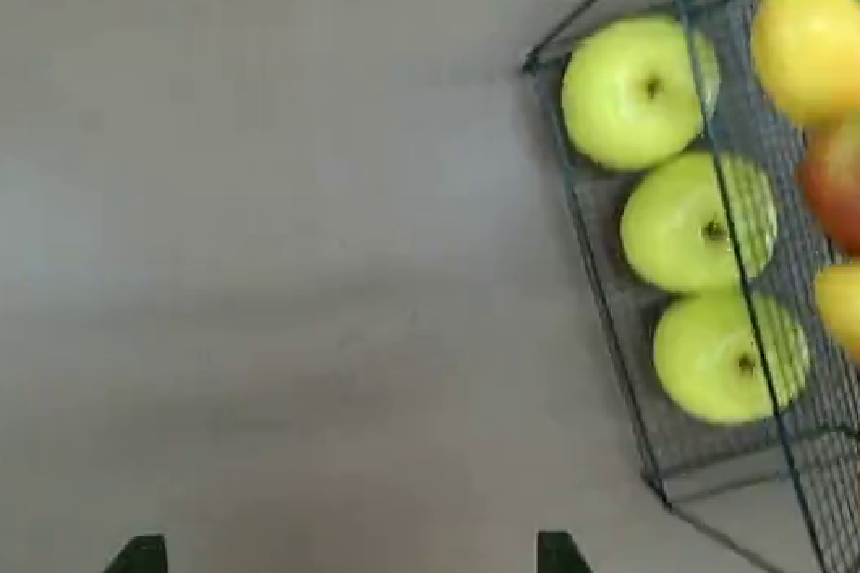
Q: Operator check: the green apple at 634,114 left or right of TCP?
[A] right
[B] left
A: A
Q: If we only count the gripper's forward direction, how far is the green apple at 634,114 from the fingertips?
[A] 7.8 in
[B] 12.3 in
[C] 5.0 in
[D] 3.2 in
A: B
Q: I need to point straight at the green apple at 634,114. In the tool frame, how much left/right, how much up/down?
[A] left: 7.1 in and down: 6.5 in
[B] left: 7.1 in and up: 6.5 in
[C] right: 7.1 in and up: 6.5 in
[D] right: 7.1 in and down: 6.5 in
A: C
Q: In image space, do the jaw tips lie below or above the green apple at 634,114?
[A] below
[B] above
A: A
